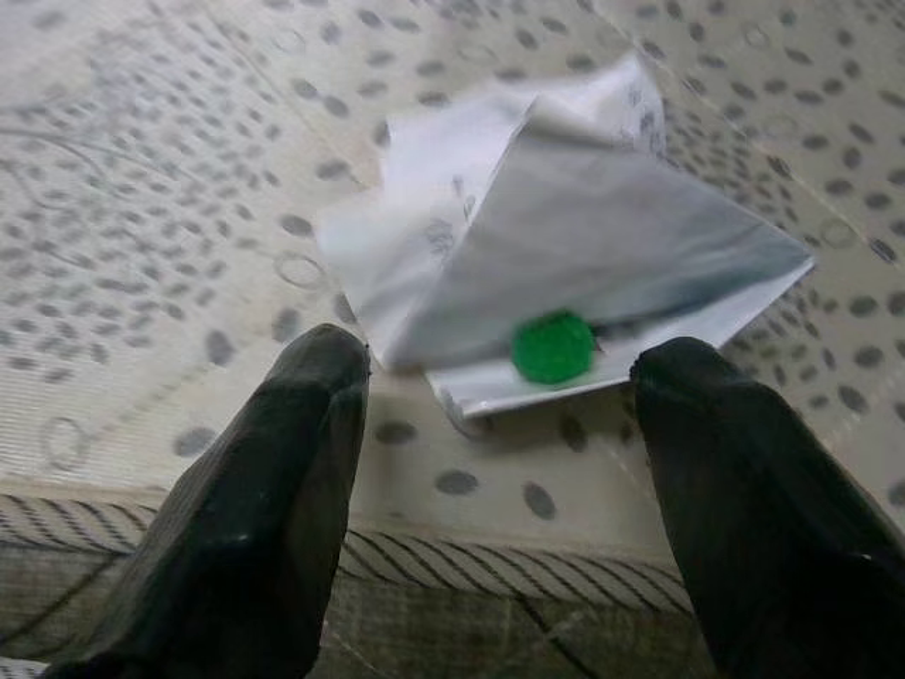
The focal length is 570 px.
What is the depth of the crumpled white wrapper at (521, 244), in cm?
12.3
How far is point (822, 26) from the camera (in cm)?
19.6
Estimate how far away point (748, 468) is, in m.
0.066
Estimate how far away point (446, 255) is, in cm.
12.1
